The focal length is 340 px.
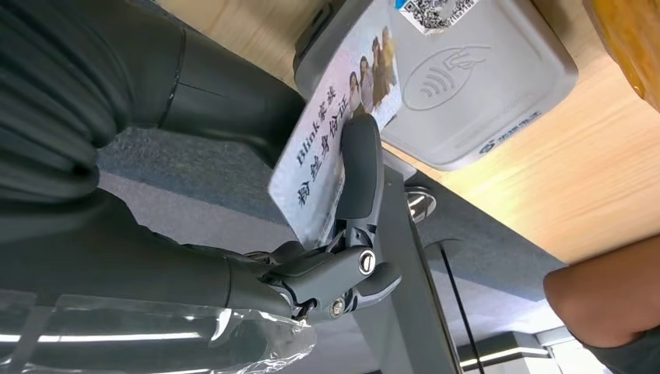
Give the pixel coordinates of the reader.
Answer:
[482,85]

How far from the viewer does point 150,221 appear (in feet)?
4.297

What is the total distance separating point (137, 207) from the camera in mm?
1230

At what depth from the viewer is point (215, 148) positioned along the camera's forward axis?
1.083 m

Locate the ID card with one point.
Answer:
(331,137)
